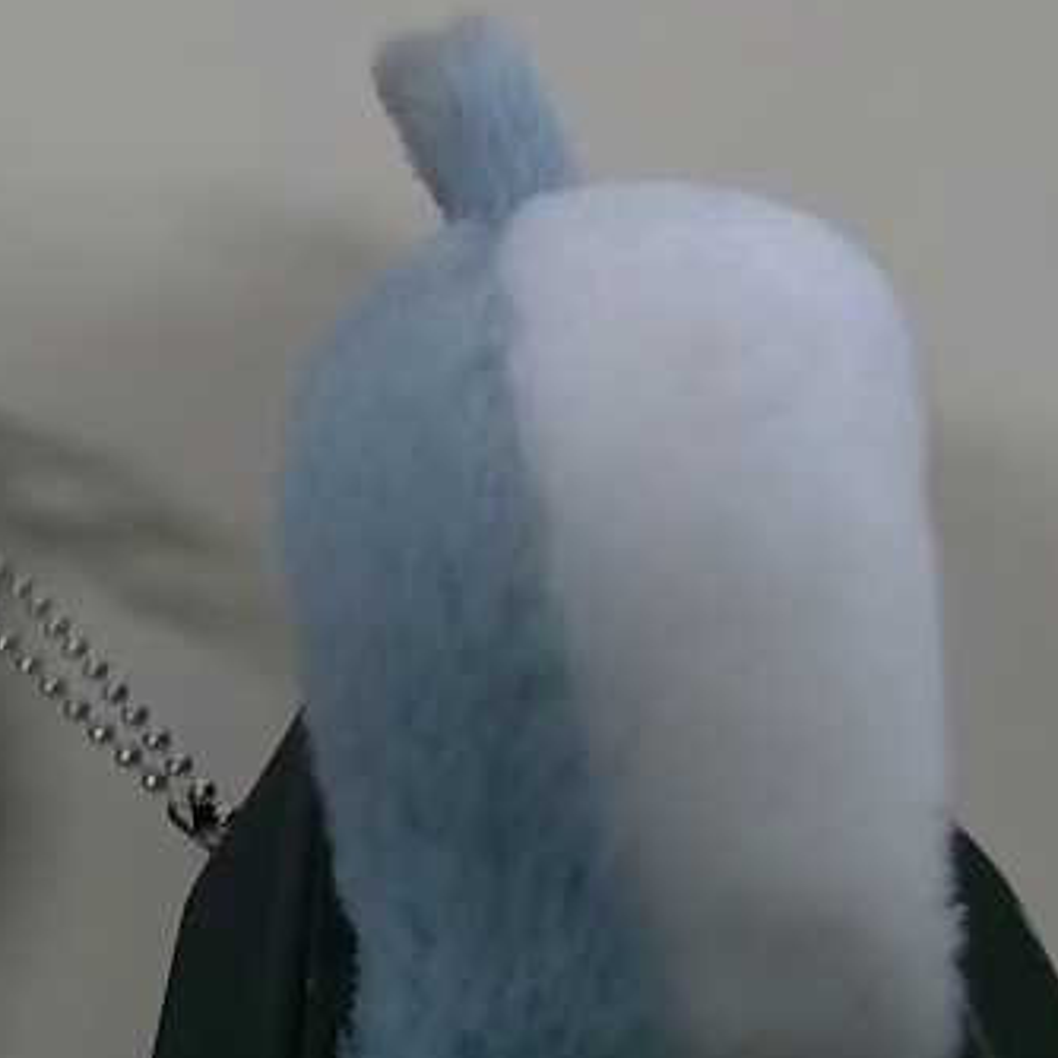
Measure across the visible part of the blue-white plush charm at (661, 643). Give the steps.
Actual span ~ 3.4 cm
Edges: (302, 673), (943, 620)
Span in pixels = sqrt((943 - 302)**2 + (673 - 620)**2) = 643 px
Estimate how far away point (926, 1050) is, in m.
0.061
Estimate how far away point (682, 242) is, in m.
0.068
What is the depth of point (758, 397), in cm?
6.3
